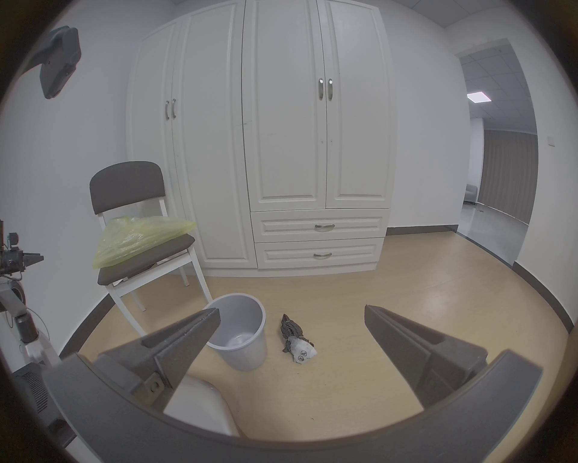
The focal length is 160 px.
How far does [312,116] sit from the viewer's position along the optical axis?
627mm

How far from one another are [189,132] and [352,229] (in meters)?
1.027

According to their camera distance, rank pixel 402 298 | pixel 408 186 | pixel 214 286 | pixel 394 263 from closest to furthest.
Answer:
pixel 402 298 → pixel 214 286 → pixel 394 263 → pixel 408 186

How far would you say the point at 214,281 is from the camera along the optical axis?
0.955 m

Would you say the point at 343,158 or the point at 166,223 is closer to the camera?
the point at 166,223

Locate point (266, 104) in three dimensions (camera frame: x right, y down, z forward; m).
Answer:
(-0.102, -0.594, 0.600)

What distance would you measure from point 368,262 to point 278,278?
0.611 m

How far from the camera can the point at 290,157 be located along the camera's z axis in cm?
70.8

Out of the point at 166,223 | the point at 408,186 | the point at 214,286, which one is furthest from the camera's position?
the point at 408,186

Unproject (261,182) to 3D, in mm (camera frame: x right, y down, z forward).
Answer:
(-137, -247, 751)

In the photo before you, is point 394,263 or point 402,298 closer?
point 402,298

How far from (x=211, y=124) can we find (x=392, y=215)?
65.80 inches

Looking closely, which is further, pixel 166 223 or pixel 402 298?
pixel 402 298

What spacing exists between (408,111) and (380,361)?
1.859 meters

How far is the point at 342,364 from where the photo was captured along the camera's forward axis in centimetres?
47.1

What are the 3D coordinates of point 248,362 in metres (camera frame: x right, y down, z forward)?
(-0.137, 0.444, 0.425)

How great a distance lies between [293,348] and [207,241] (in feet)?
2.424

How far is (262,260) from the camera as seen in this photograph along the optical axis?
36.84 inches

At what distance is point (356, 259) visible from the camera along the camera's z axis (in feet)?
3.097

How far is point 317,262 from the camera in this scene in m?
0.945

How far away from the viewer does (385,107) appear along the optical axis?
0.590 m

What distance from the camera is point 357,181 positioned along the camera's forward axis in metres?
0.756

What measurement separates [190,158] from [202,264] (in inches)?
26.07
